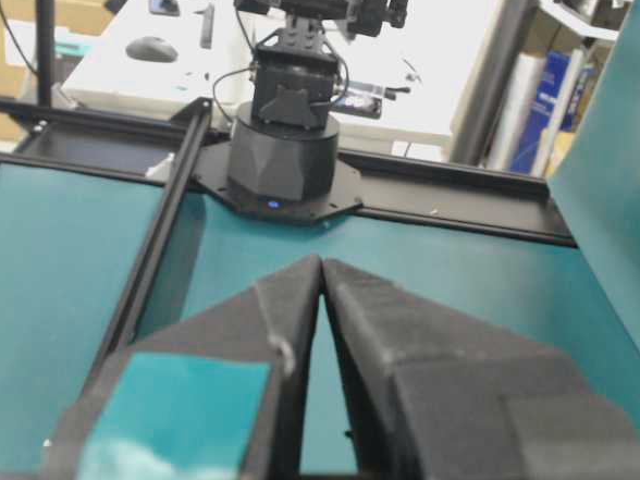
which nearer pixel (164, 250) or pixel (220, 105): pixel (164, 250)
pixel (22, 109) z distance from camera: 915 millimeters
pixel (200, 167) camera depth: 831 millimeters
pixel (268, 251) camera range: 727 millimeters
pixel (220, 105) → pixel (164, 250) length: 429 millimeters
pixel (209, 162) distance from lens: 846 millimeters
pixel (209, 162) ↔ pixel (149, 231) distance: 203 millimeters
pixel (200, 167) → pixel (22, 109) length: 275 millimeters
